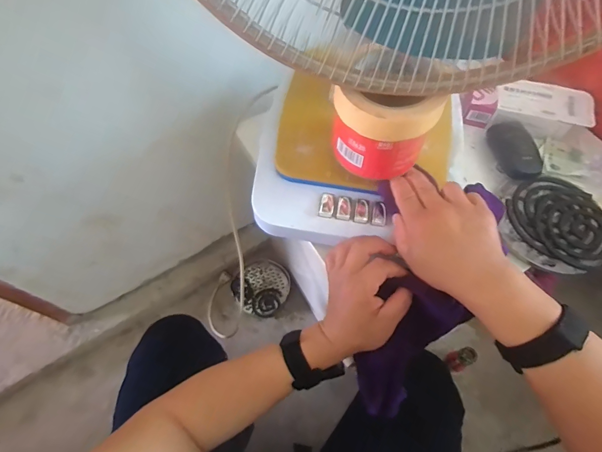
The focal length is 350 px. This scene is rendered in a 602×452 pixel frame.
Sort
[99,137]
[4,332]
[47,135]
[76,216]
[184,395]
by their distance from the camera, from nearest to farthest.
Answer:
[184,395] < [47,135] < [99,137] < [76,216] < [4,332]

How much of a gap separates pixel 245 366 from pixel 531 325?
0.925 feet

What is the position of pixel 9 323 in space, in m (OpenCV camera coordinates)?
(-0.665, 0.223, 0.809)

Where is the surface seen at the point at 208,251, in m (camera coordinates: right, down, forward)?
(-0.231, 0.063, 0.882)

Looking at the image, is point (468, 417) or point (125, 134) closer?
point (125, 134)

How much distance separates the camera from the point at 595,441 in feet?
0.910

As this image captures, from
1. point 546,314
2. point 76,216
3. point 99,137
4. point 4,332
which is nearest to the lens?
point 546,314

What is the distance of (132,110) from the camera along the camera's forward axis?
1.877 ft

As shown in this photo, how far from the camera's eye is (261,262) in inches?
35.53

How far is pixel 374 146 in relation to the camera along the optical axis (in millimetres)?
354

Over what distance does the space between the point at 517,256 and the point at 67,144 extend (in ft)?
2.140

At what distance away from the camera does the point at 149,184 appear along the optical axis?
0.675 meters

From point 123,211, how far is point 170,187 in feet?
0.321

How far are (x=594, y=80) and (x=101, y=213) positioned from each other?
2.715ft

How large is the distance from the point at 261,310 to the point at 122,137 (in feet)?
1.600

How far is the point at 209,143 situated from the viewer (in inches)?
27.36

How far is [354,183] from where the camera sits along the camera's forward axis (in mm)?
422

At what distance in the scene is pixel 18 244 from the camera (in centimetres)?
58.6

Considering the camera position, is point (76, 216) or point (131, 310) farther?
point (131, 310)

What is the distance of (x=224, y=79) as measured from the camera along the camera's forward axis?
0.634m

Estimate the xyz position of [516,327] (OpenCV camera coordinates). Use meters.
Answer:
(0.181, 0.086, 0.298)

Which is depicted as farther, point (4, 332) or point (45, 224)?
point (4, 332)

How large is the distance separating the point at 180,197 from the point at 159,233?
0.296 feet
